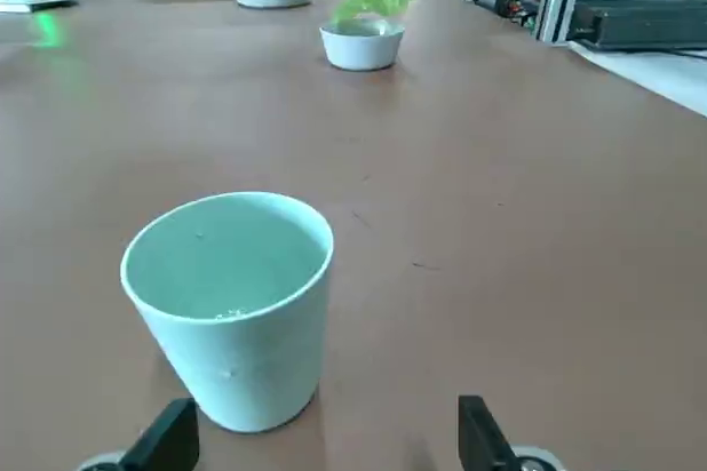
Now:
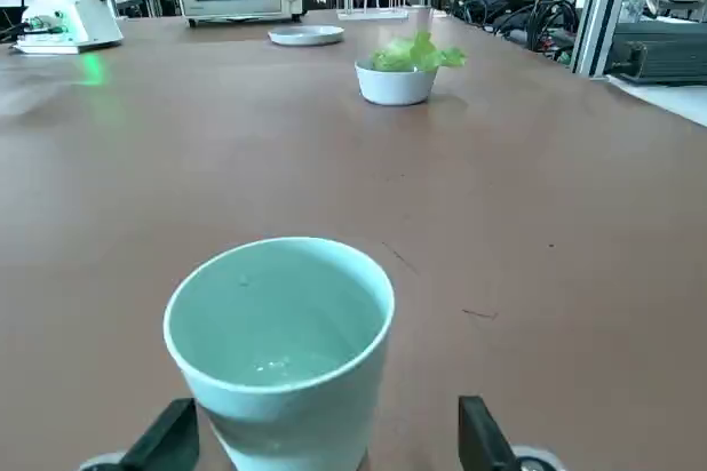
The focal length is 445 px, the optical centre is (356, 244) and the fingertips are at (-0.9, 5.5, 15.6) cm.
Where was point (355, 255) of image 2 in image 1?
[302, 208]
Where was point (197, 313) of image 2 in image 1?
[154, 262]
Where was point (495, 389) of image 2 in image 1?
[438, 335]
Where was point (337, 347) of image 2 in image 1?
[286, 289]
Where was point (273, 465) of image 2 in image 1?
[225, 394]
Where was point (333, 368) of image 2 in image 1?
[277, 301]
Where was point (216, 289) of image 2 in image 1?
[172, 240]
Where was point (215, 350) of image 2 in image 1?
[172, 296]
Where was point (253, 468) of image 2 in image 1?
[206, 396]
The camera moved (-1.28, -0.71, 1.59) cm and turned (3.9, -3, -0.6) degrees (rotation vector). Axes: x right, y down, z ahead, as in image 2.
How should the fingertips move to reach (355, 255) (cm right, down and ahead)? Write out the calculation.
In image 1: (302, 208)
Lens distortion: small
Without the rotation = (302, 208) rotated by (-3.9, 3, 0.6) degrees = (326, 238)
Disparity in x = 326 - 355 = -29 px
Pixels from centre = 326 - 356 = -30 px
Depth = (focal length * move right - pixels from centre * move ahead) / disparity = (445 * (-1.28) - (-30) * 1.59) / (-29) = (-569.6 - (-47.7)) / (-29) = -521.9 / (-29) = 18.0 cm
Right of the camera = (x - centre x) * depth / focal length = (355 - 356) * 18.0 / 445 = 0.0 cm
Down from the camera = (y - centre y) * depth / focal length = (255 - 244) * 18.0 / 445 = 0.4 cm
From the fingertips = (right, down, depth) - fingertips = (0.0, 0.4, 18.0) - (-0.9, 5.5, 15.6) = (0.9, -5.1, 2.4) cm
Between the fingers? no
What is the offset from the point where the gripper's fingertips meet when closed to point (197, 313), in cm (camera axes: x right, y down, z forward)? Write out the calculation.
In image 1: (154, 262)
Lens distortion: small
Without the rotation = (154, 262) rotated by (-3.9, 3, 0.6) degrees = (180, 290)
Disparity in y = 290 - 313 = -23 px
Pixels from centre = 290 - 244 = 46 px
Depth = (focal length * move down - pixels from centre * move ahead) / disparity = (445 * (-0.71) - 46 * 1.59) / (-23) = (-315.95 - 73.14) / (-23) = -389.09 / (-23) = 16.9 cm
Right of the camera = (x - centre x) * depth / focal length = (197 - 356) * 16.9 / 445 = -6.0 cm
Down from the camera = (y - centre y) * depth / focal length = (313 - 244) * 16.9 / 445 = 2.6 cm
From the fingertips = (right, down, depth) - fingertips = (-6.0, 2.6, 16.9) - (-0.9, 5.5, 15.6) = (-5.1, -2.9, 1.3) cm
Between the fingers? no
